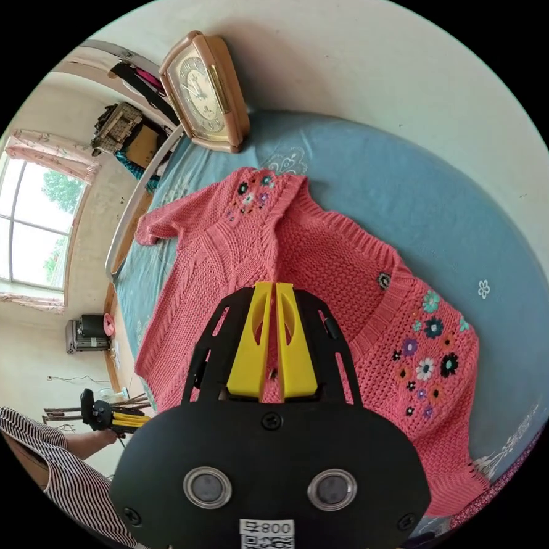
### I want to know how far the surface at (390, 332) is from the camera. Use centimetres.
15.0 cm.

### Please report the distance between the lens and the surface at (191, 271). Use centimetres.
31.7 cm.

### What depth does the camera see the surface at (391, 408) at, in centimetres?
12.2 cm.

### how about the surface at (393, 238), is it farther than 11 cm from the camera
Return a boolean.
True

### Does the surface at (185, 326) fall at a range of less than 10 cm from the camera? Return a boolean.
False

